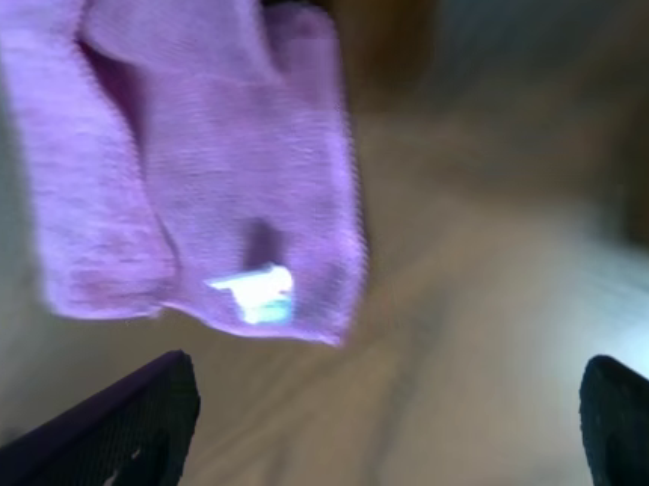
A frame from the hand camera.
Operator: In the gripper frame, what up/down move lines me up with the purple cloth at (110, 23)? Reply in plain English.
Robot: The up/down move of the end effector in its own frame that lines it up with the purple cloth at (110, 23) is 6.2 centimetres up.
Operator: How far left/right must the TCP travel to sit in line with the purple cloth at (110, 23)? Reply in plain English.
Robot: With respect to the gripper tips, the lateral displacement of the purple cloth at (110, 23) is 8.5 centimetres to the left.
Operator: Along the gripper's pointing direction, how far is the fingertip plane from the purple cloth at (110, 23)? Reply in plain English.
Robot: The remaining forward travel before the fingers are even with the purple cloth at (110, 23) is 8.9 centimetres.
